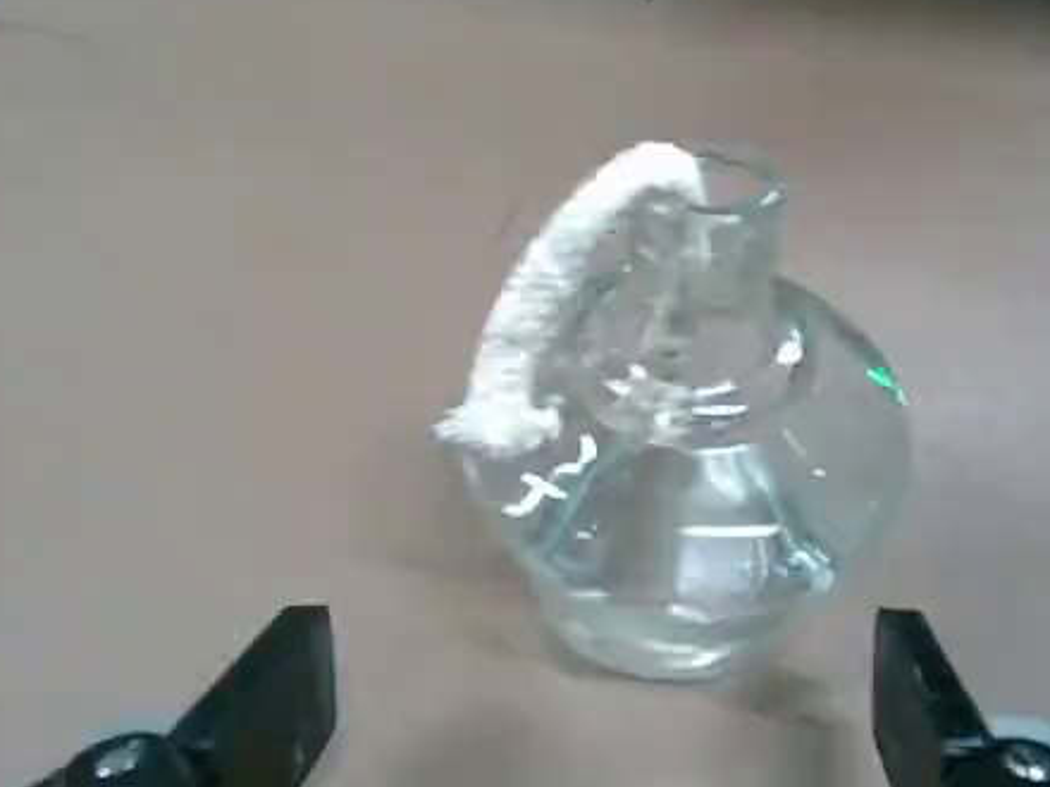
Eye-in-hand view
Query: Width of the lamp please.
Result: About 7 cm.
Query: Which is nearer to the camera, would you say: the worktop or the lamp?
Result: That's the lamp.
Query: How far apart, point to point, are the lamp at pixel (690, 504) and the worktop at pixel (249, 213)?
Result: Estimated: 19 cm.
